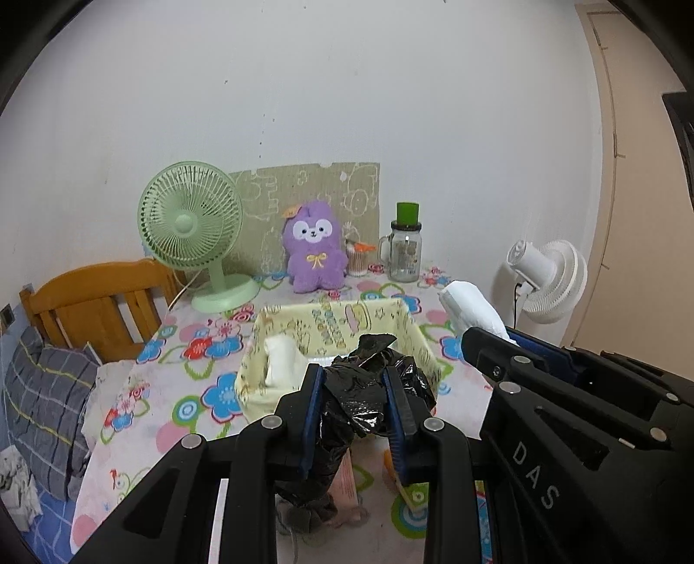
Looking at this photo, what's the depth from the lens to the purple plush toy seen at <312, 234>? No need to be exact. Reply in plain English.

The range from the camera to the purple plush toy seen at <312, 234> is 59cm.

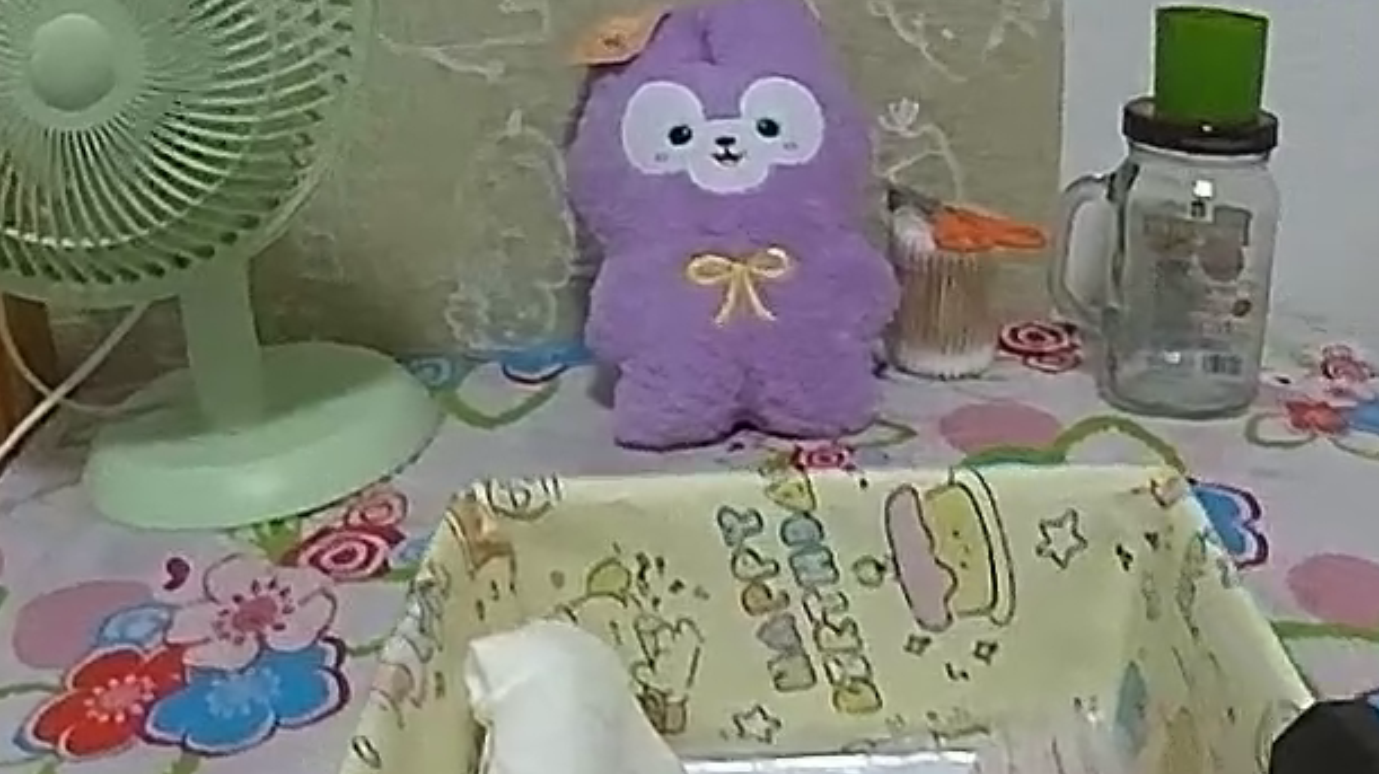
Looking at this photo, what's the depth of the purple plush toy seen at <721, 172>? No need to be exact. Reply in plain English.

The range from the camera to the purple plush toy seen at <721, 172> is 59cm.

